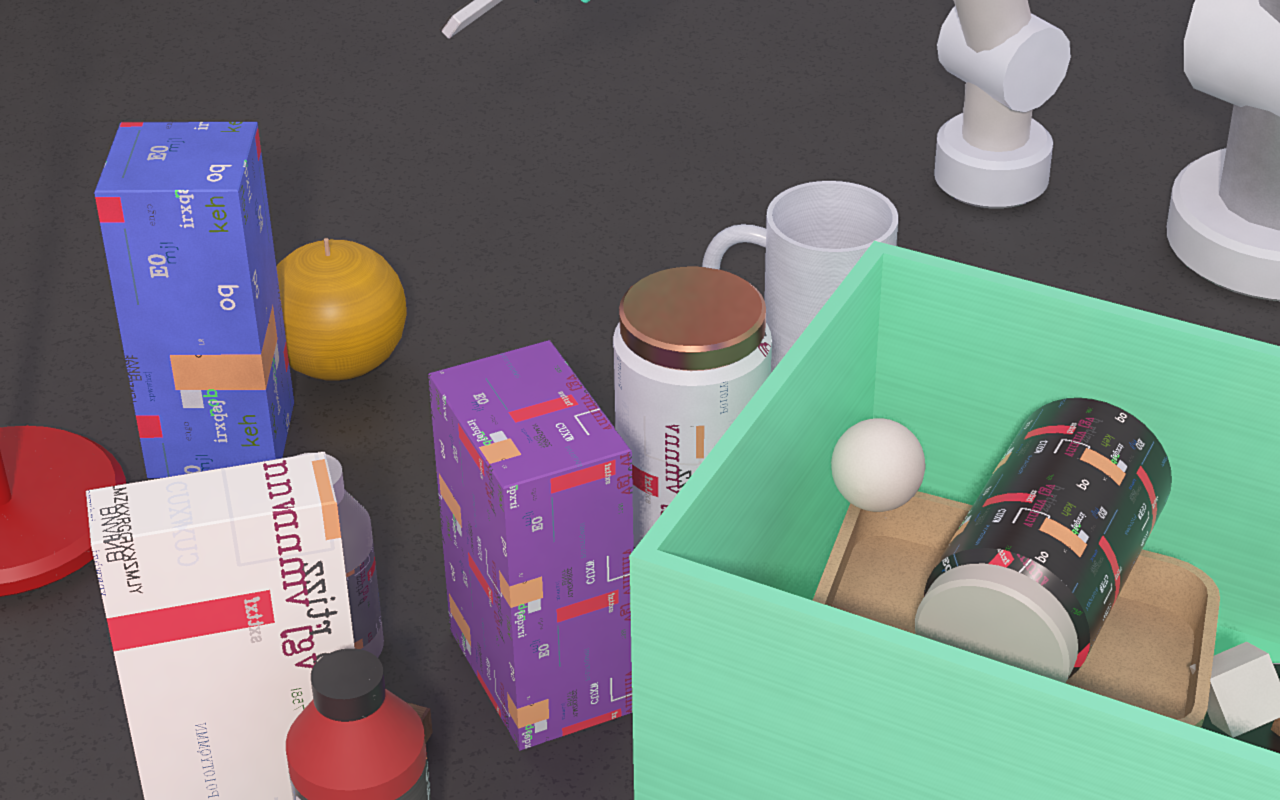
Q: If you measured straight from the jar near x=1050, y=539 to the box near x=220, y=618 with a ruler, what would you get?
A: 35.1cm
Q: Please tell me the depth of the jar near x=1050, y=539 as seen from the camera.
A: 95.1cm
Q: Find the depth of the box near x=220, y=618.
A: 95.8cm
Q: Estimate depth: the ball near x=878, y=465.
A: 101.6cm
Q: Who is nearer to the camera, the surface at x=331, y=228 or the surface at x=234, y=125?
A: the surface at x=234, y=125
Q: Distance from camera to the surface at x=388, y=267: does it exceed 200cm?
A: no
Q: So how far away from us is the surface at x=790, y=405 in this picture?
A: 103.5cm
